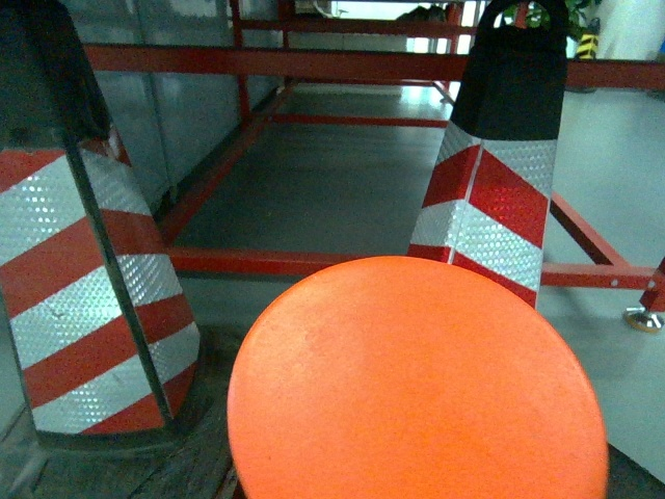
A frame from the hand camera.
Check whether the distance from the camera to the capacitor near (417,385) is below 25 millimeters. No.
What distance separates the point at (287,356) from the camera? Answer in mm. 64 millimeters.
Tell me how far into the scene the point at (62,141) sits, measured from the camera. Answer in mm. 427 millimeters.
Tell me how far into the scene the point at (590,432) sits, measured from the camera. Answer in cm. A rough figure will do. 6 centimeters.
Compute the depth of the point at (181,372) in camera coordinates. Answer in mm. 647 millimeters.
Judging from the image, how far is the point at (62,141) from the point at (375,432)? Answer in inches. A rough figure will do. 19 inches.
